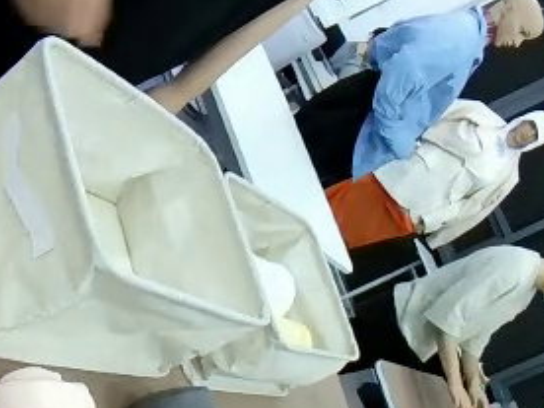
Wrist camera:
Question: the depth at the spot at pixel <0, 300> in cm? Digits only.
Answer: 49.0

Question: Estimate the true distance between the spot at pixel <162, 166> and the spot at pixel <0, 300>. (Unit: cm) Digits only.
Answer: 29.6

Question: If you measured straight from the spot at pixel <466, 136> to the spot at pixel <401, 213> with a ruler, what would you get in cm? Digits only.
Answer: 50.9

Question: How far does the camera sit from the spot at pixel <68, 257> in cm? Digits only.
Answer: 47.1

